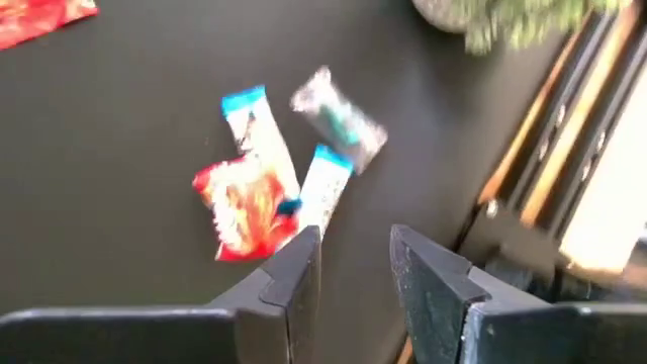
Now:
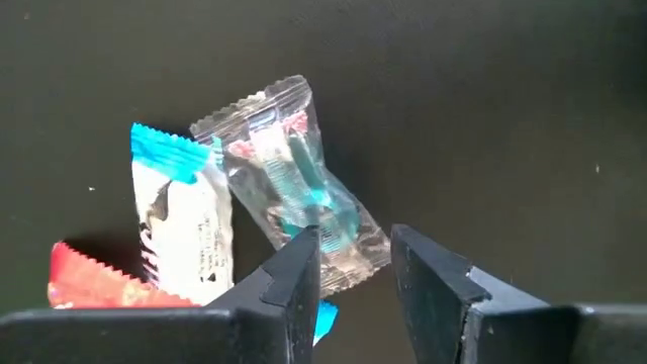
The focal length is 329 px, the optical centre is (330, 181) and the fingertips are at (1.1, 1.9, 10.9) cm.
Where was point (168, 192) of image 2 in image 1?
[253, 111]
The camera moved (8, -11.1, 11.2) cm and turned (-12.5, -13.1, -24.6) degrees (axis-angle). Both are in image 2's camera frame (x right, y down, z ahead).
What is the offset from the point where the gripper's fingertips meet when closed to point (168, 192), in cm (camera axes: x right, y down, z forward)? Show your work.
Match in image 1: (253, 111)
Lens distortion: small
With the camera's turn undone = (253, 111) rotated by (12.5, 13.1, 24.6) degrees = (379, 23)
Disparity in x = 379 - 168 = 211 px
Pixels from centre = 379 - 330 = 49 px
Depth = (focal length · move right - pixels from centre · move ahead) / disparity = (329 · 8 - 49 · 11.2) / 211 = (2632 - 548.8) / 211 = 2083.2 / 211 = 9.9 cm
Right of the camera = (x - centre x) · depth / focal length = (168 - 330) · 9.9 / 329 = -4.9 cm
Down from the camera = (y - centre y) · depth / focal length = (192 - 181) · 9.9 / 329 = 0.3 cm
Offset = (right, down, depth) - fingertips = (-4.9, 0.3, 9.9) - (1.1, 1.9, 10.9) = (-6.0, -1.6, -1.0) cm
Would closing now pinch that exact spot? no
